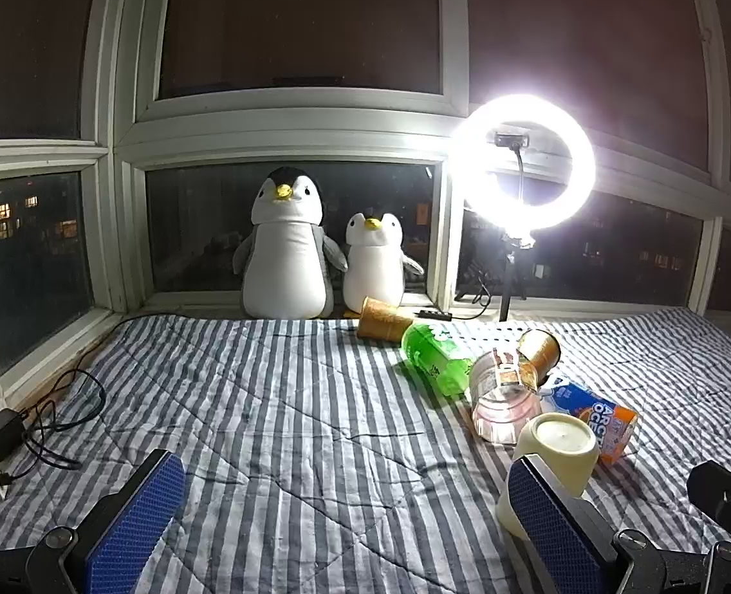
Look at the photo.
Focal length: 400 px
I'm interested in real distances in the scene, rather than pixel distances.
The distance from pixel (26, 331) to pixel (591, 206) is 124.9 cm.
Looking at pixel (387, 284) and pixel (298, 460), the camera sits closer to pixel (298, 460).
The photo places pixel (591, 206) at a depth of 86.4 cm.
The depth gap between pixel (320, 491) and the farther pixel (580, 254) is 56.9 cm.
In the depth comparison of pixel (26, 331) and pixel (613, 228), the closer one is pixel (26, 331).
